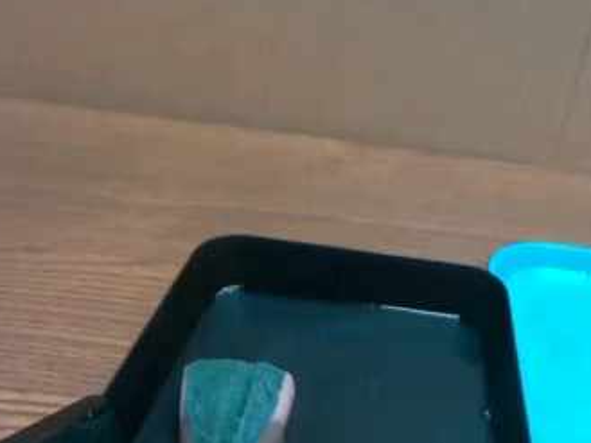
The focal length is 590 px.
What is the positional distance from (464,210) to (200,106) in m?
0.299

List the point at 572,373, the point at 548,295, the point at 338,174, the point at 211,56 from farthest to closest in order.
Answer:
the point at 211,56
the point at 338,174
the point at 548,295
the point at 572,373

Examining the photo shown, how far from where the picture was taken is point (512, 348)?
0.965 ft

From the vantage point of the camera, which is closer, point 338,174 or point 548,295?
point 548,295

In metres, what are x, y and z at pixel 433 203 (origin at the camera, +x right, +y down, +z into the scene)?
(0.123, -0.016, 0.506)

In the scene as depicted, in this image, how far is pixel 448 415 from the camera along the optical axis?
301 mm

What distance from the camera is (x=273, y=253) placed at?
37.3cm

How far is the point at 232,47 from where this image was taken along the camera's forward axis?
592mm

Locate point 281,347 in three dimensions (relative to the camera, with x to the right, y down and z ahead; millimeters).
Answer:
(-7, 73, 346)

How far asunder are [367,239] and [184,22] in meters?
0.295

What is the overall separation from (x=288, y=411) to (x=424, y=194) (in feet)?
0.940

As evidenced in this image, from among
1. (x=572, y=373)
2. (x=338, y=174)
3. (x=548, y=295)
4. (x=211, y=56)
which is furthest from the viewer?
(x=211, y=56)

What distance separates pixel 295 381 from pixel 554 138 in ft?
1.313

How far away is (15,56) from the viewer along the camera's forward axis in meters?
0.644

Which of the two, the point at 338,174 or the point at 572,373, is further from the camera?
the point at 338,174

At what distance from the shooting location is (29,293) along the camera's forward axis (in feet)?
1.282

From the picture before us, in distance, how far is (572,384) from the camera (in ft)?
1.047

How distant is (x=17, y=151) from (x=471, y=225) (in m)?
0.400

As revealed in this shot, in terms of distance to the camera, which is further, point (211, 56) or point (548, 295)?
point (211, 56)

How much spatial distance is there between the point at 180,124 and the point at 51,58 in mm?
141

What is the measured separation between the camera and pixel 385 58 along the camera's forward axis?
56.5 centimetres

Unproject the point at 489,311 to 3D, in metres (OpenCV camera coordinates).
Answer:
(0.119, 0.055, 0.345)

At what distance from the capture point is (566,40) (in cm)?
51.9
